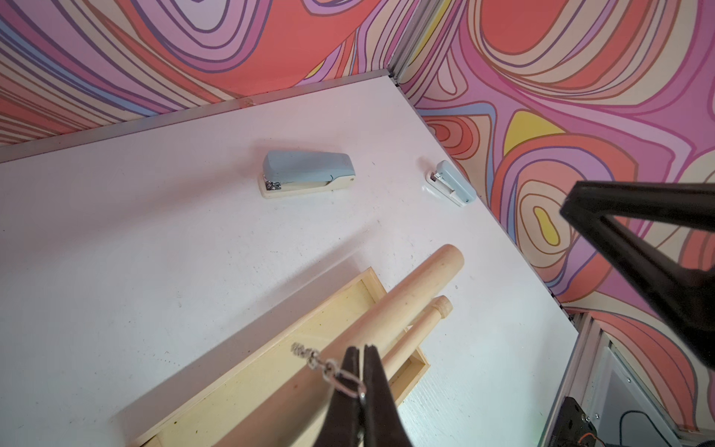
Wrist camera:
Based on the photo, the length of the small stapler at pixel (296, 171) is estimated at 14.0 cm.
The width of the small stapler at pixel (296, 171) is 6.5 cm.
